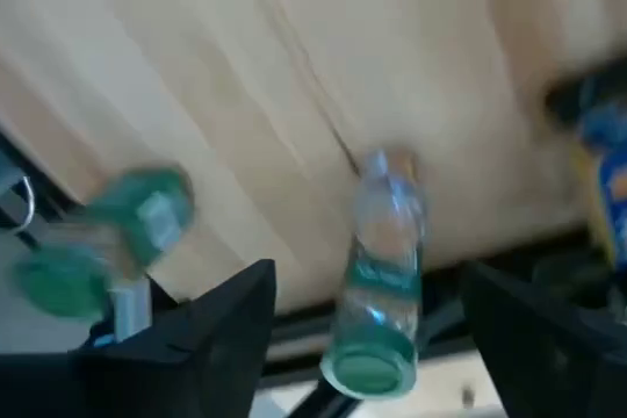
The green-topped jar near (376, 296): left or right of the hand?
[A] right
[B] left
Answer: A
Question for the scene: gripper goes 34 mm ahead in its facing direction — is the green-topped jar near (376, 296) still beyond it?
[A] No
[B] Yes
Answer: B
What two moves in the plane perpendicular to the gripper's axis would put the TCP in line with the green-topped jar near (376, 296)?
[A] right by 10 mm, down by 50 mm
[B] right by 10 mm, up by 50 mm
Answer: A
